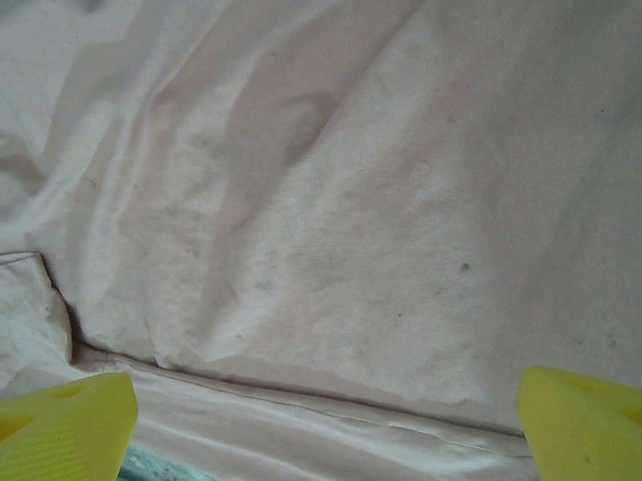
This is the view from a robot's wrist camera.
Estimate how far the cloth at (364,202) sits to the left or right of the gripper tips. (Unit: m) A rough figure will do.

It comes to 0.02 m right.

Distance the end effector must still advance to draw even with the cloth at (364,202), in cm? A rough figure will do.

Roughly 12 cm.

